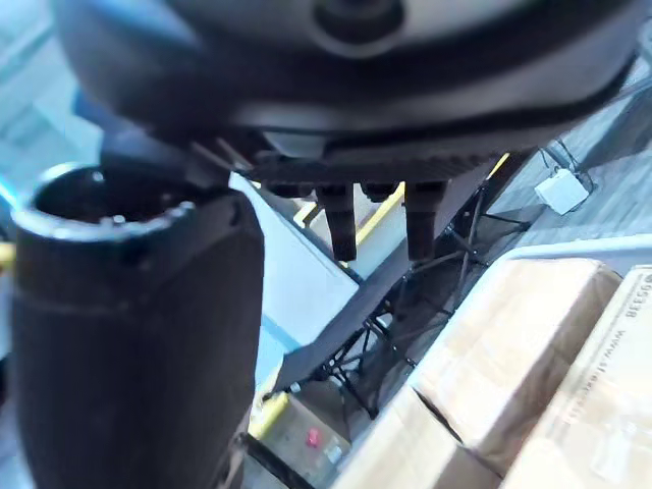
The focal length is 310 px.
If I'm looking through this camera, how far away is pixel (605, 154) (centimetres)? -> 153.5cm
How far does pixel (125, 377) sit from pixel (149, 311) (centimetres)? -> 1.2cm
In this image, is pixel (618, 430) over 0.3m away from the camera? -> No
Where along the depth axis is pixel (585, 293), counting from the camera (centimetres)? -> 27.2cm
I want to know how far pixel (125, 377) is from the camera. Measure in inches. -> 1.9in
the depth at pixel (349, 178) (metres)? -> 0.068m
